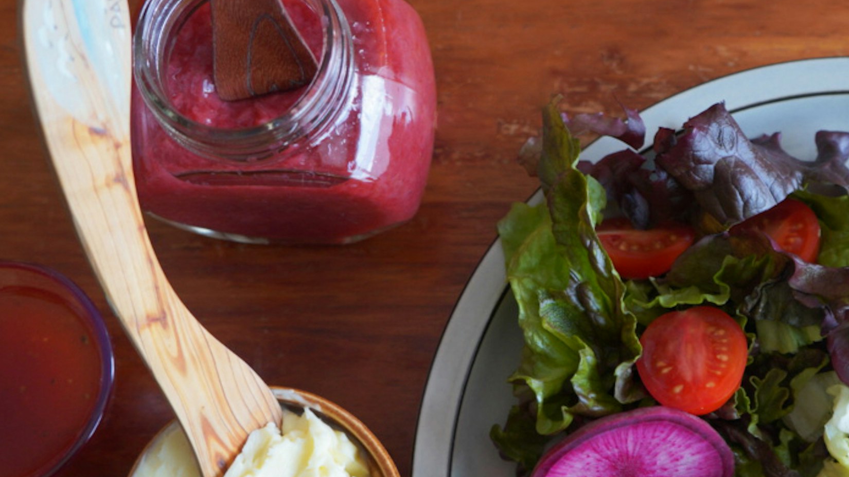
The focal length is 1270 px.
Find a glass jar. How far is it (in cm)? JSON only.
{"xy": [292, 133], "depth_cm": 32.2}
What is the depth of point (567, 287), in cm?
35.2
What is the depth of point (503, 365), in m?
0.377
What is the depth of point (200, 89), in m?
0.339
